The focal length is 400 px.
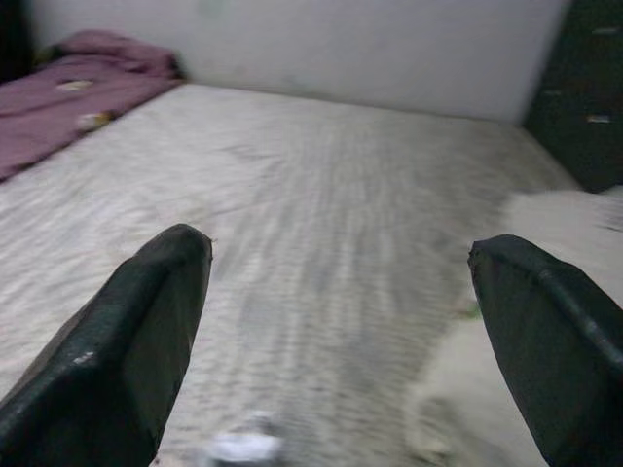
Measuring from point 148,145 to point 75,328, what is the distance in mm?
1045

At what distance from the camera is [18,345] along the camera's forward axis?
0.503 meters

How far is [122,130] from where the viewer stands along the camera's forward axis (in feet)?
3.518

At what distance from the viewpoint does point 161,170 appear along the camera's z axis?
905mm

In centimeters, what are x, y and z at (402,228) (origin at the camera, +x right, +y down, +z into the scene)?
(18.3, -0.9, 79.2)

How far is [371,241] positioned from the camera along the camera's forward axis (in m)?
0.745

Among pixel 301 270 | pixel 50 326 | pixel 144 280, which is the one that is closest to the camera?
pixel 144 280

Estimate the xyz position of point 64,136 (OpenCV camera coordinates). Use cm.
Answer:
(-60.7, -23.8, 97.7)

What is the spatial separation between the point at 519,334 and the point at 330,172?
0.895 m

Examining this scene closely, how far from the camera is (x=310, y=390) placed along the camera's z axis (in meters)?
0.479

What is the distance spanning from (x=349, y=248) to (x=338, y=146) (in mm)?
460

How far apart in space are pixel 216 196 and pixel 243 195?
5.6 cm

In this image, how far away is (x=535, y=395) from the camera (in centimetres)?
7.8

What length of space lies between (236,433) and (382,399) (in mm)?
175

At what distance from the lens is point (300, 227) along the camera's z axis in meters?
0.761

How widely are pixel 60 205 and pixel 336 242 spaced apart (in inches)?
21.14

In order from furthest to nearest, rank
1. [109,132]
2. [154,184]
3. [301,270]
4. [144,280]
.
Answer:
[109,132], [154,184], [301,270], [144,280]

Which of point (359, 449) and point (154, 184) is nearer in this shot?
point (359, 449)

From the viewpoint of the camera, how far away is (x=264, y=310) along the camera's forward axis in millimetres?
578

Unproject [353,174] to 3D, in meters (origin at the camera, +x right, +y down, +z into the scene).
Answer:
(0.105, -0.141, 0.963)

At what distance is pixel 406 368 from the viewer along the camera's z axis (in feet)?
1.703

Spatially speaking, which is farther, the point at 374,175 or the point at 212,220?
the point at 374,175
